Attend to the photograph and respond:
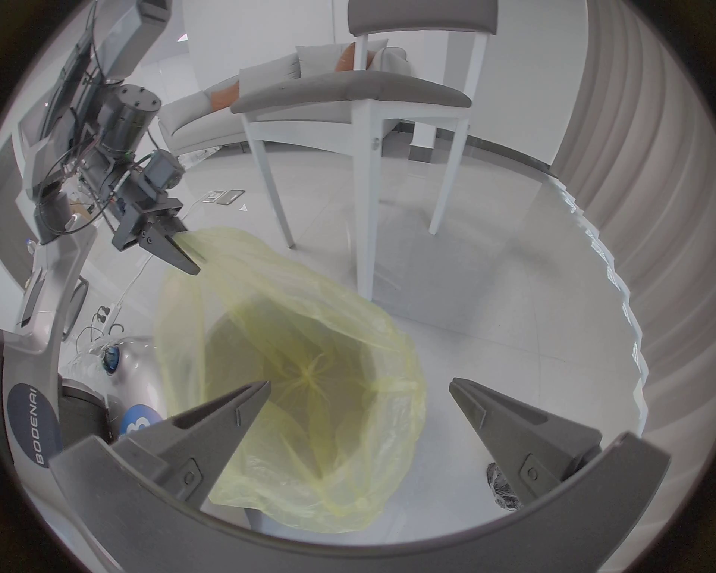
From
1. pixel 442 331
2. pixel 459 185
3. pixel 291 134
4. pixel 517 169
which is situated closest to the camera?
pixel 291 134

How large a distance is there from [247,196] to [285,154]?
0.604 meters

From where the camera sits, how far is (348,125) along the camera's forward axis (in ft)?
0.592

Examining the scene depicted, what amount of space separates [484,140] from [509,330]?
1.753 metres

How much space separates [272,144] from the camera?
1.398 metres

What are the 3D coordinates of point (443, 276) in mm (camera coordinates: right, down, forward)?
(246, -32, 529)

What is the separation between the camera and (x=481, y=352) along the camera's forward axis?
0.399 meters

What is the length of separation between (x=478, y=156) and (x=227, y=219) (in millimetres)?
1720

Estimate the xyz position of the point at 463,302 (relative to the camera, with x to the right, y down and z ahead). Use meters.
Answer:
(0.282, 0.039, 0.478)

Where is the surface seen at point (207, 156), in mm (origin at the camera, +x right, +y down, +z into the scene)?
(-1647, -1428, 1510)

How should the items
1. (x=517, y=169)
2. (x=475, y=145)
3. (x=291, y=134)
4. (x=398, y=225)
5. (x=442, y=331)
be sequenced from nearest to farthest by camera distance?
(x=291, y=134) → (x=442, y=331) → (x=398, y=225) → (x=517, y=169) → (x=475, y=145)

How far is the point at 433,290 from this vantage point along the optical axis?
19.87 inches

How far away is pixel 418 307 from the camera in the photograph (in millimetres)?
475

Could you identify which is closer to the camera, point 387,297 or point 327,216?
point 387,297

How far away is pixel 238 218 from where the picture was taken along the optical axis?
0.745 meters

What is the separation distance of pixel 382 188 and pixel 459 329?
69.1 cm

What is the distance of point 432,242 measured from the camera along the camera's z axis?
60.8cm

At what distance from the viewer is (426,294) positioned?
49.7 cm

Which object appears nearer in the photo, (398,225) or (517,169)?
(398,225)

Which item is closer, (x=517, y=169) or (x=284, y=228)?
(x=284, y=228)

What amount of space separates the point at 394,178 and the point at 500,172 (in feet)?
2.759

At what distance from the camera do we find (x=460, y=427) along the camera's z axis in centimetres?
31.3

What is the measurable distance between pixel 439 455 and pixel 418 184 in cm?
100.7
